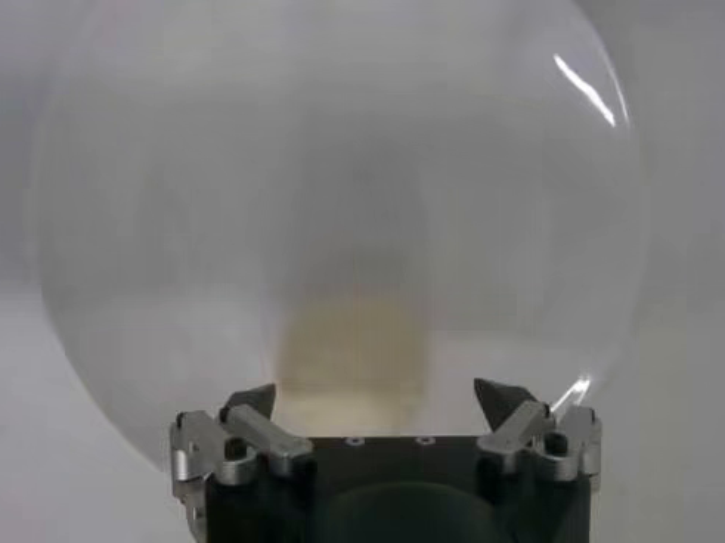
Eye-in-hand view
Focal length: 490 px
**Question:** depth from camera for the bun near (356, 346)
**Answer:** I'd say 26.8 centimetres.

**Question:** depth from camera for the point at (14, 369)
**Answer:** I'd say 23.4 centimetres.

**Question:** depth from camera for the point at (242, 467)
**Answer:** I'd say 14.2 centimetres.

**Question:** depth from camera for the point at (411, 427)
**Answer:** I'd say 27.8 centimetres.

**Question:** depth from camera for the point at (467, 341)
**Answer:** I'd say 28.2 centimetres.

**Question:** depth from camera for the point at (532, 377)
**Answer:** I'd say 28.9 centimetres.

